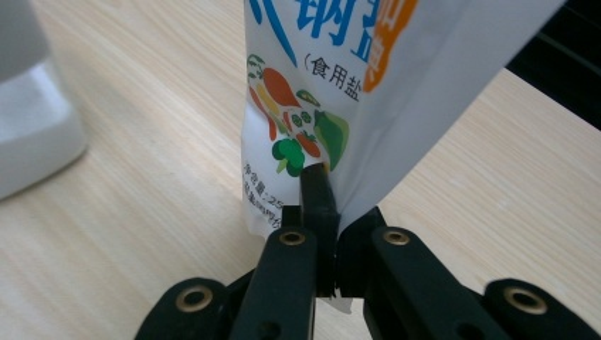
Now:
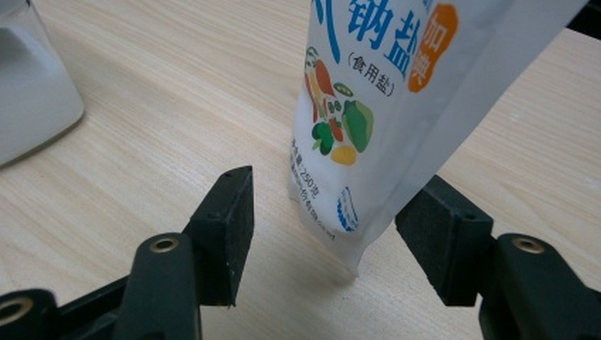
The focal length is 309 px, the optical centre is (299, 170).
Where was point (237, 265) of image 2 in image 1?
on the gripper
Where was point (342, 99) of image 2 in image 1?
moved
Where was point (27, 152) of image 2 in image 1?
[21, 188]
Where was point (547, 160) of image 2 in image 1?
[522, 254]
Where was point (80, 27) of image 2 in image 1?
[92, 41]
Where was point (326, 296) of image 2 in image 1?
out of view
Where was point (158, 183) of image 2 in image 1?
[149, 239]
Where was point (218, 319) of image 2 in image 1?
out of view
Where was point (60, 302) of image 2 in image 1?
out of view
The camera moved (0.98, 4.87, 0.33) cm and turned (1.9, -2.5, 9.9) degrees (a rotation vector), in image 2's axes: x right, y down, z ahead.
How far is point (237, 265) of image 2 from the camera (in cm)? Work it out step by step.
Match in image 1: it moves with the camera, so can't triangulate
Estimated depth ≈ 8.1 cm
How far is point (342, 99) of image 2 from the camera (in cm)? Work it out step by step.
Match in image 1: it moved, so can't triangulate
Estimated depth ≈ 10.9 cm
